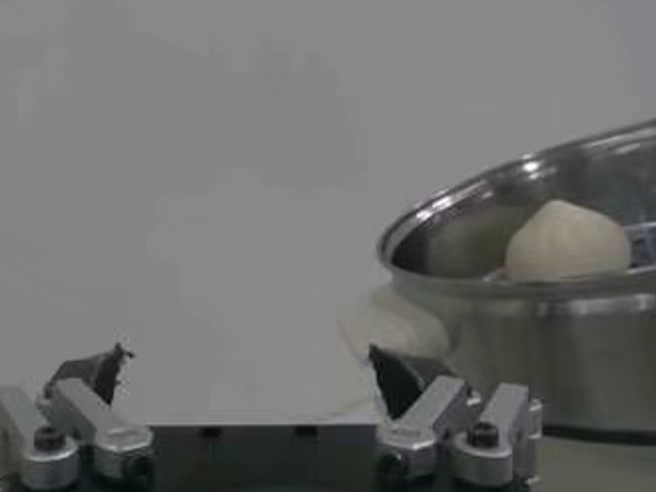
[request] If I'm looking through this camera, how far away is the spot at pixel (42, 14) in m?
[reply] ~0.568 m.
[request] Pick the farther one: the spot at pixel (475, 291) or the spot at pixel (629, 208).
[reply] The spot at pixel (629, 208).
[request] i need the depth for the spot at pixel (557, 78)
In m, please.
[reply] ~0.717 m.
